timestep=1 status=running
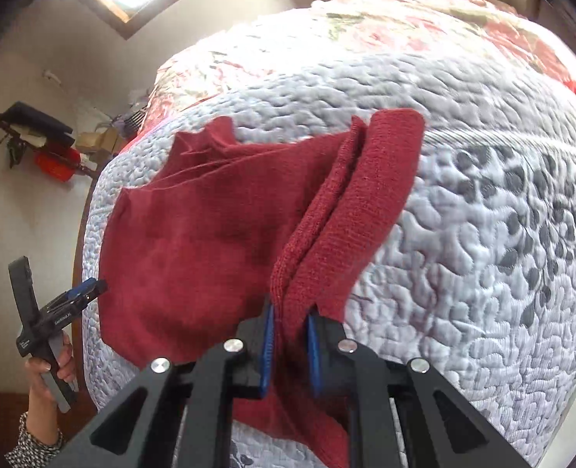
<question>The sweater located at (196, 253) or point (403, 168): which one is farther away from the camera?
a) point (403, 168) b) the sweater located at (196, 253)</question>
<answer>b</answer>
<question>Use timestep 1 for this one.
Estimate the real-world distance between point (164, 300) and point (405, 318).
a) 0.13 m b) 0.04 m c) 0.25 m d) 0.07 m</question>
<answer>c</answer>
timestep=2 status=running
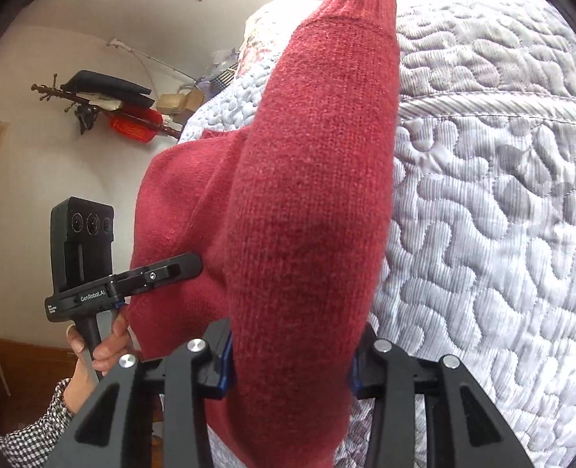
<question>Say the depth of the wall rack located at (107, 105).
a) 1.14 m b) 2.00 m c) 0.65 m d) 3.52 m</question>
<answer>a</answer>
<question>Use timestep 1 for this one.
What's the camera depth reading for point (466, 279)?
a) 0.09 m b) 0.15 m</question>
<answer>b</answer>
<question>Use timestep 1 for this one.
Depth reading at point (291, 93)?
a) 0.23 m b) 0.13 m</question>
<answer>a</answer>
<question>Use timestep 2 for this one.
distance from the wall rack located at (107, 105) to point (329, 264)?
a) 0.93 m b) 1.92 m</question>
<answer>b</answer>
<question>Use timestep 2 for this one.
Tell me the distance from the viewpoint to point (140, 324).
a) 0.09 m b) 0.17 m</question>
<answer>b</answer>
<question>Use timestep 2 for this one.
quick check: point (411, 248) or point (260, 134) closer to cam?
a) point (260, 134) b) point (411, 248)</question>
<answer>a</answer>
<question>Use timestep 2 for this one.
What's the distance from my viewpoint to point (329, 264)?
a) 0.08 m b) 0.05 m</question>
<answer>a</answer>
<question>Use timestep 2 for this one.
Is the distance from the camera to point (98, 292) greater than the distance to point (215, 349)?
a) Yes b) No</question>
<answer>a</answer>
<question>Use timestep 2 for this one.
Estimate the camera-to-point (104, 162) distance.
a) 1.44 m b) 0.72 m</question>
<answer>a</answer>
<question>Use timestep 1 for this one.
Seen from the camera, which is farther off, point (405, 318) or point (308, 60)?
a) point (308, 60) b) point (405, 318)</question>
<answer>a</answer>
